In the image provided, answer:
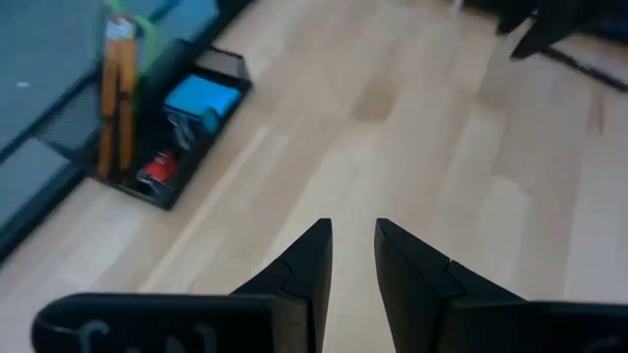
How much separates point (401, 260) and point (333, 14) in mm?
527

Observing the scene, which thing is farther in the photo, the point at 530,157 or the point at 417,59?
the point at 417,59

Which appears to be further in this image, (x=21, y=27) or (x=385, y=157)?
(x=21, y=27)

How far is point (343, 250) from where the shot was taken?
0.335 m

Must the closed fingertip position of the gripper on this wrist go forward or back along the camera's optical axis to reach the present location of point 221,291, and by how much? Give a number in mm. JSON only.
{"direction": "forward", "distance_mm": 207}

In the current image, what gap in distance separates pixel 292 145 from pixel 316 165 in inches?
1.62

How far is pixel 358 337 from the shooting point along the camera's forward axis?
0.296 meters

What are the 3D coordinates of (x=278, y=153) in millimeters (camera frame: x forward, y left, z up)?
(391, 47, 33)

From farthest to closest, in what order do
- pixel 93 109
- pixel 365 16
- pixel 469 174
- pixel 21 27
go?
pixel 21 27
pixel 365 16
pixel 469 174
pixel 93 109

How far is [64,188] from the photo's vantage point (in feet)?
1.182

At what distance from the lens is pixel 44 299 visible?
0.313m

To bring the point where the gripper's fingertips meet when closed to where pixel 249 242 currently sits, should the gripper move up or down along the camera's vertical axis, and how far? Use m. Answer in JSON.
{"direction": "down", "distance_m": 0.048}

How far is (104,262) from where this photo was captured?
0.331 metres

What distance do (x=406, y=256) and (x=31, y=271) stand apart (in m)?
0.410

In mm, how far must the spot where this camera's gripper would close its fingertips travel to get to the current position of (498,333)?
71

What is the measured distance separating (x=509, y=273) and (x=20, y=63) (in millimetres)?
2370

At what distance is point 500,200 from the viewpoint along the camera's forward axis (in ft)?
1.179

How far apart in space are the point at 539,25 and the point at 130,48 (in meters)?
0.347

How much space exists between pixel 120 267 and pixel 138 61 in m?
0.213

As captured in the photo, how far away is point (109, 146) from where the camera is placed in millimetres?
339

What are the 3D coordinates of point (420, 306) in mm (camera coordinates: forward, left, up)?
(62, -20, -25)

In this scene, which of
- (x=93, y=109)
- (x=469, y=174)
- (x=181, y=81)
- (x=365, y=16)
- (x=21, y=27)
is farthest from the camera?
(x=21, y=27)

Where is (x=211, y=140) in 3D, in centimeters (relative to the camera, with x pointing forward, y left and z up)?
(38.8, 12.9, 4.8)

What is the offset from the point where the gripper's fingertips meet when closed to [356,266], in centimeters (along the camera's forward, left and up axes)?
(21.7, -3.1, -7.0)

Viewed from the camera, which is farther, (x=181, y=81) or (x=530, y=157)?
(x=181, y=81)

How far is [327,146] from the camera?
0.396 metres

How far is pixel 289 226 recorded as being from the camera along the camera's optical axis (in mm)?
348
